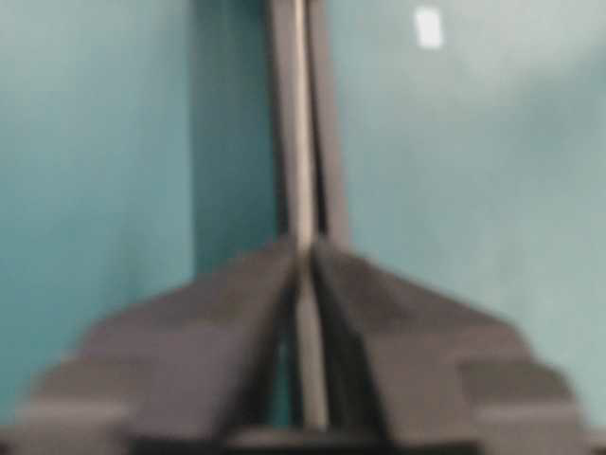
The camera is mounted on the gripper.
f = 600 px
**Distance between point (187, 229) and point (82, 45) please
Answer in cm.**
8.3

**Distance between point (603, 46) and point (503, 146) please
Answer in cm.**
8.5

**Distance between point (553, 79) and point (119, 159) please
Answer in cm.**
19.6

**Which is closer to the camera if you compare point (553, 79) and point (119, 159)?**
point (119, 159)

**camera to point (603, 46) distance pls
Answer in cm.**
28.8

